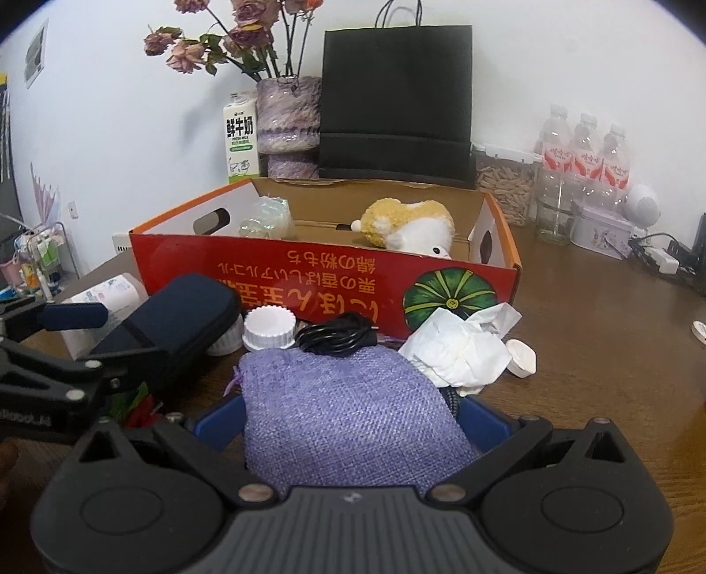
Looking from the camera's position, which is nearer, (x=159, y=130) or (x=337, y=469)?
(x=337, y=469)

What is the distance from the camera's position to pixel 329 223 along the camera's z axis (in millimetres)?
435

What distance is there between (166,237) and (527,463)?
0.279 metres

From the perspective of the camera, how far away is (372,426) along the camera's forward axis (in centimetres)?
13.5

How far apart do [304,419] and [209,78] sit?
84.9 cm

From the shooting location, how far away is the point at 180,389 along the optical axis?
0.628 feet

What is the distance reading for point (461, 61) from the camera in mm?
351

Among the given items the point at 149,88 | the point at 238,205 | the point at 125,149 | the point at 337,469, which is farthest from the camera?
the point at 125,149

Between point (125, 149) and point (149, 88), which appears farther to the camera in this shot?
point (125, 149)

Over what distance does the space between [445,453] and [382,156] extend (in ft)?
1.589

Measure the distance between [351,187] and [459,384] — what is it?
316 millimetres

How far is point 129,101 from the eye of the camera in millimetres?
677

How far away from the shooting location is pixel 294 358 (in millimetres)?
187

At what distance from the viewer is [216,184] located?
0.750 m

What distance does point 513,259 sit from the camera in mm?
181

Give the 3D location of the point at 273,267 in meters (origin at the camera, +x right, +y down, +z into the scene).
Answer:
(-0.055, -0.035, 0.220)

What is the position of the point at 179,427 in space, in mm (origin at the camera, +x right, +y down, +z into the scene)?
(-48, 30, 78)
